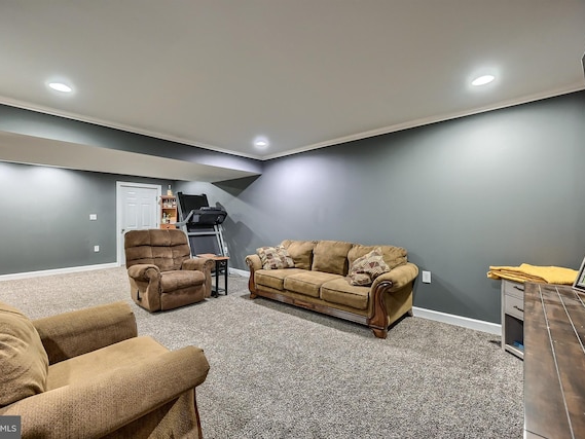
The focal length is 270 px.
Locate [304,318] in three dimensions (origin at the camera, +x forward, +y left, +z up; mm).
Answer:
(3203, -135, -1167)

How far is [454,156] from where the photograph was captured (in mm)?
3111

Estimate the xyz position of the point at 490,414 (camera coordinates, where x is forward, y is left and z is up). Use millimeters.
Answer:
(1690, -1185, -1174)

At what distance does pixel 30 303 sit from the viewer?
11.4 ft

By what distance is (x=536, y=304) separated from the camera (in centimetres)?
150

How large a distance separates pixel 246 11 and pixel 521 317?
3029 mm

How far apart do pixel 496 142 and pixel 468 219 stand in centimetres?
82

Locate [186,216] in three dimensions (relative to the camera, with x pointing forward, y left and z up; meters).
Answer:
(5.09, 2.05, 0.06)

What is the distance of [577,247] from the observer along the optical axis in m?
2.52

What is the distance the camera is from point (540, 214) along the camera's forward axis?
2672mm

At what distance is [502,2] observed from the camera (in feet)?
4.97

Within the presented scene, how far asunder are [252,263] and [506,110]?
341cm

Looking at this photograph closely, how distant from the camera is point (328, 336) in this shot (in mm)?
2714

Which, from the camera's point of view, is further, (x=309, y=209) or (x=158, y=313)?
(x=309, y=209)

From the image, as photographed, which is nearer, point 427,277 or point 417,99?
point 417,99

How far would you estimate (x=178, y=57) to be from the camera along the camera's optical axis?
190cm

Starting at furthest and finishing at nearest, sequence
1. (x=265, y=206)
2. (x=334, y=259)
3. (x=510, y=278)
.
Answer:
(x=265, y=206) > (x=334, y=259) > (x=510, y=278)

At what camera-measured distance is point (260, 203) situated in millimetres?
5161

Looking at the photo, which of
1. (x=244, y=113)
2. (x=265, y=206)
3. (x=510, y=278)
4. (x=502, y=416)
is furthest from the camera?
(x=265, y=206)

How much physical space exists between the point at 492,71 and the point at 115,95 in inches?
127

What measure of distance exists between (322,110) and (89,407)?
292 centimetres

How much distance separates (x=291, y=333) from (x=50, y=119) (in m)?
3.39

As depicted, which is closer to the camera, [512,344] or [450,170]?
[512,344]
